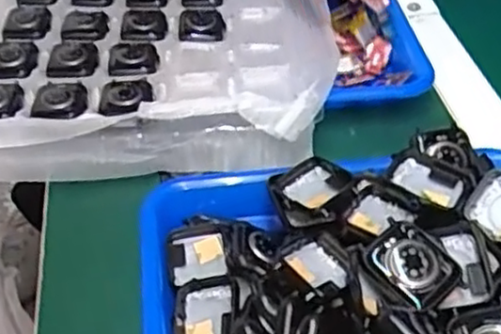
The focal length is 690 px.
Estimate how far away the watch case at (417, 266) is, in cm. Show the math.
Edges: (379, 237), (442, 300)
Actual size ≈ 4.5 cm
Size in pixels = sqrt((442 - 379)^2 + (300 - 237)^2) = 89 px
Depth = focal length * actual size / size in pixels = 690 * 4.5 / 89 = 34.9 cm
